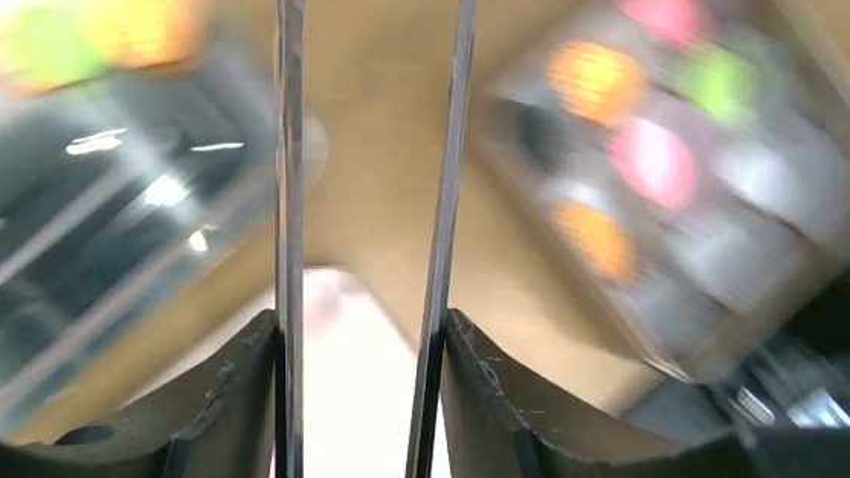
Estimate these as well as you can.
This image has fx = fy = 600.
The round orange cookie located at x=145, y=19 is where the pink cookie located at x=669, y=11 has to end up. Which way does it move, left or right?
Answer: Left
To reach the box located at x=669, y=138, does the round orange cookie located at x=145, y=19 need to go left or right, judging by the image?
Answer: Right
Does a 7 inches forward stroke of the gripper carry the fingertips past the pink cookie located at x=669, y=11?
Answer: No
